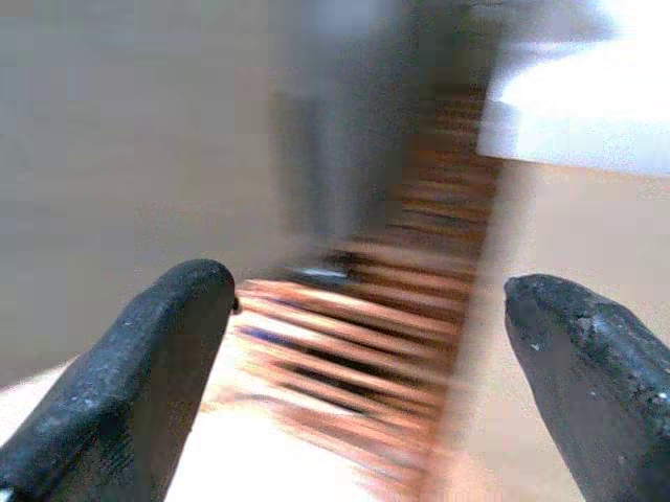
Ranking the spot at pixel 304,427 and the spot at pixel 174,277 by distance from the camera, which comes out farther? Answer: The spot at pixel 304,427.
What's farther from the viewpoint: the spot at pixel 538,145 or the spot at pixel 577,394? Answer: The spot at pixel 538,145.
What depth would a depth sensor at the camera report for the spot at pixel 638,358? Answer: 2.5 in.
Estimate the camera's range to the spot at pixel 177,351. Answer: 2.8 in.
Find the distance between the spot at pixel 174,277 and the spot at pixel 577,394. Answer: 3.0 in.
